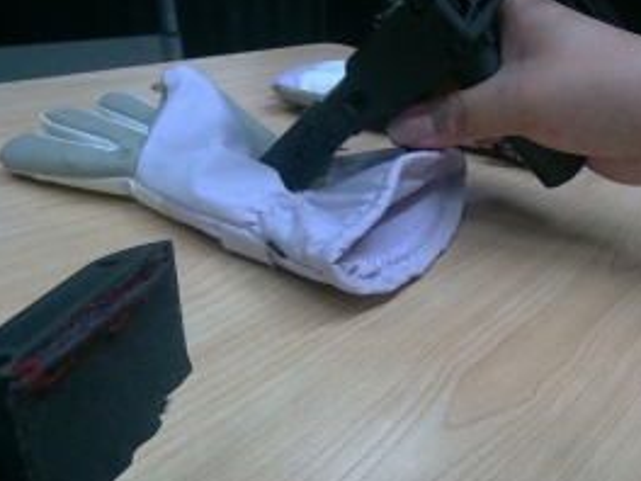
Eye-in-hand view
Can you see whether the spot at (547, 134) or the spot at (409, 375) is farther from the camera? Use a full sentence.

From the camera's viewpoint, the farther of the spot at (547, 134) and the spot at (409, 375) is the spot at (547, 134).

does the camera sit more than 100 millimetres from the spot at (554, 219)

Yes

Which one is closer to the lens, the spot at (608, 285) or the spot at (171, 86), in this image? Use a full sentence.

Between the spot at (608, 285) and the spot at (171, 86), the one more in the foreground is the spot at (608, 285).

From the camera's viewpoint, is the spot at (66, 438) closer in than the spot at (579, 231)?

Yes

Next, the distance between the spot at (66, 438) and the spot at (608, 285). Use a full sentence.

The straight-line distance between the spot at (66, 438) and the spot at (608, 285) is 223 millimetres.

